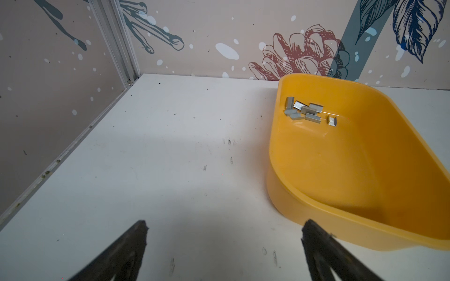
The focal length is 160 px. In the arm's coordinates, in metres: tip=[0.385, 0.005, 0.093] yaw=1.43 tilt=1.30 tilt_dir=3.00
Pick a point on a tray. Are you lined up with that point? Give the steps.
Tray: at (341, 170)
Where the gripper would land if it went straight down: (220, 263)
Offset right in the image ≈ 0.173 m
Offset up in the image ≈ 0.101 m
Image right, in the arm's axes = (cos(yaw), sin(yaw)) = (cos(1.43), sin(1.43)) = (0.140, 0.990)
Image up, in the arm's axes = (-sin(yaw), cos(yaw)) = (-0.990, 0.140)
Move = offset right · image right + offset up · image up = 0.173 · (0.140, 0.990) + 0.101 · (-0.990, 0.140) = (-0.076, 0.185) m
Goal = tip + move = (0.385, 0.005) + (-0.076, 0.185) = (0.309, 0.190) m
Length of the move = √((-0.076)² + 0.185²) = 0.200 m
Lined up (within 0.02 m)? 0.200 ≥ 0.02, so no
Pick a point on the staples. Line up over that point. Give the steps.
Staples: at (308, 110)
Where the gripper would land if it went straight down: (220, 263)
Offset right in the image ≈ 0.168 m
Offset up in the image ≈ 0.224 m
Image right, in the arm's axes = (cos(yaw), sin(yaw)) = (cos(1.43), sin(1.43)) = (0.140, 0.990)
Image up, in the arm's axes = (-sin(yaw), cos(yaw)) = (-0.990, 0.140)
Move = offset right · image right + offset up · image up = 0.168 · (0.140, 0.990) + 0.224 · (-0.990, 0.140) = (-0.198, 0.198) m
Goal = tip + move = (0.385, 0.005) + (-0.198, 0.198) = (0.187, 0.203) m
Length of the move = √((-0.198)² + 0.198²) = 0.280 m
Lined up before the move (within 0.02 m)? 0.280 ≥ 0.02, so no
